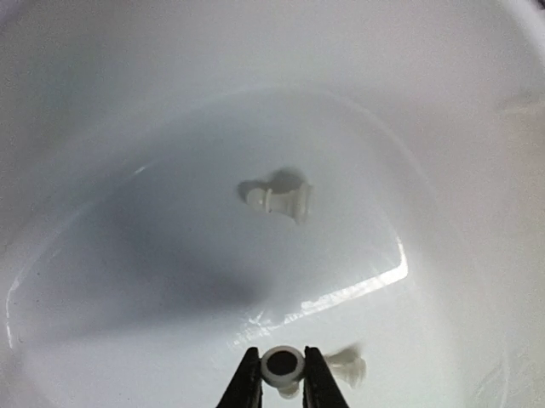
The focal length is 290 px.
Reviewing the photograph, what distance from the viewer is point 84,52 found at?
0.302 feet

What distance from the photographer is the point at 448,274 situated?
0.373ft

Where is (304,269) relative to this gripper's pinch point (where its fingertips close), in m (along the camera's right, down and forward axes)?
(0.008, -0.030, 0.019)

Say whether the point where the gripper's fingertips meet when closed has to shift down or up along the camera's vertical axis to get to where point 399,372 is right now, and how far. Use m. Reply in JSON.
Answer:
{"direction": "down", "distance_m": 0.032}

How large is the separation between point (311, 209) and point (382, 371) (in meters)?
0.094

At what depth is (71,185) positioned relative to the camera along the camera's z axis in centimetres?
9.8

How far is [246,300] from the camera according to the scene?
113 millimetres

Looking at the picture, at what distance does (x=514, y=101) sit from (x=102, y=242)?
0.190 meters

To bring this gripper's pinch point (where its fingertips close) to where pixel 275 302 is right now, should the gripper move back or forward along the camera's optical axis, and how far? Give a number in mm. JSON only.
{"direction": "forward", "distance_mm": 21}

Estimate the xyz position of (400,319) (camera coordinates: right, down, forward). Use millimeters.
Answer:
(56, 50, 120)

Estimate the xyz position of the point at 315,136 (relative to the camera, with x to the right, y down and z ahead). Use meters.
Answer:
(0.013, -0.027, 0.101)

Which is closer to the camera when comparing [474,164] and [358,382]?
[474,164]

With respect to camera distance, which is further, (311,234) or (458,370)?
(458,370)

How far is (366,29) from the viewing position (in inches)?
3.79

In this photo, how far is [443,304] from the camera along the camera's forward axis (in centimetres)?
11.8

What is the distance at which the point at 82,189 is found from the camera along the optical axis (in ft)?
0.321

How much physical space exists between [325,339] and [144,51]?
146 mm

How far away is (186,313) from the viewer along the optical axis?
11.3 centimetres

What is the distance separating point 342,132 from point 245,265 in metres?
0.063

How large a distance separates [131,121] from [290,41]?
6.8 cm

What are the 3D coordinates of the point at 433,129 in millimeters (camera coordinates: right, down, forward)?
(62, -34, 103)

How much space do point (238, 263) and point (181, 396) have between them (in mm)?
84

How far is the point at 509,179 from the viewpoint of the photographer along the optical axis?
0.101 metres

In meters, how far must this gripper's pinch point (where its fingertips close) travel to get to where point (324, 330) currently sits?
0.031
